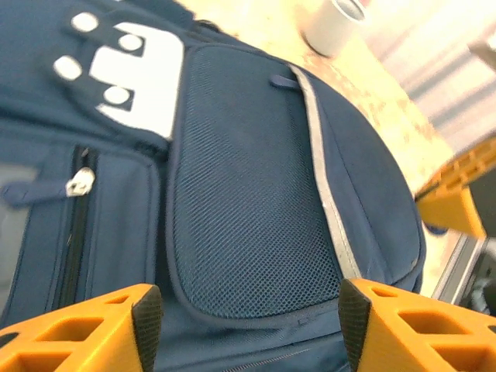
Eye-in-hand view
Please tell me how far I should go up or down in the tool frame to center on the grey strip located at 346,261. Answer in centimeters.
Down by 5 cm.
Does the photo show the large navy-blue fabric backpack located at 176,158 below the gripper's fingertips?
No.
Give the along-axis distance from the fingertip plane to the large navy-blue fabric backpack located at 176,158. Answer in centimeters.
11 cm.
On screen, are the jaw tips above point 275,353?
Yes.
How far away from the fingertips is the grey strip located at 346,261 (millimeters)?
114 mm.
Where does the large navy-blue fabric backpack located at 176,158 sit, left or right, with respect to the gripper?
Left.
